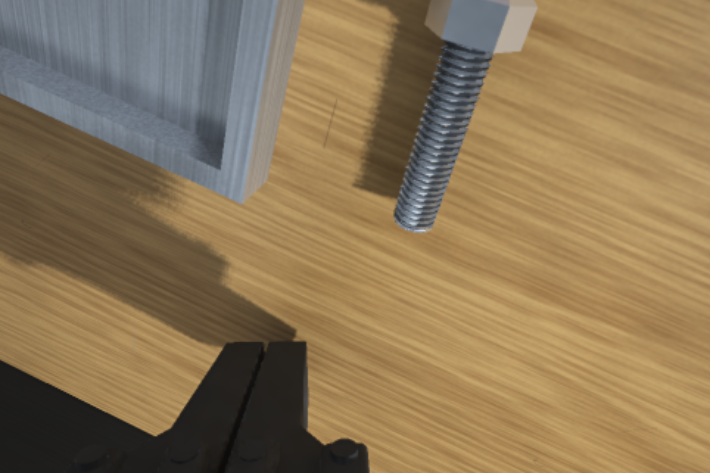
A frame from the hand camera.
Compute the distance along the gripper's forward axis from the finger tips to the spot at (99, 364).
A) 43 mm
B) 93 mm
A)
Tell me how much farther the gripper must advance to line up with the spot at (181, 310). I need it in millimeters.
16 mm.
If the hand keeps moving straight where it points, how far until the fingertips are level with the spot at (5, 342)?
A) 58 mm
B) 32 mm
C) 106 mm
A)
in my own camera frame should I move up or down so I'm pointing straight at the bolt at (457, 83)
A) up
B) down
A)
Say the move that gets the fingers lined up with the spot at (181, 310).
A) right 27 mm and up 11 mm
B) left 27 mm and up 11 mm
B)
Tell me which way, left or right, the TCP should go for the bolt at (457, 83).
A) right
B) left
A)
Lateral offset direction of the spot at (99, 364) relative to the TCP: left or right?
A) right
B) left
B)
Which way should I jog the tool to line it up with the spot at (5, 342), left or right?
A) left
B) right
A)
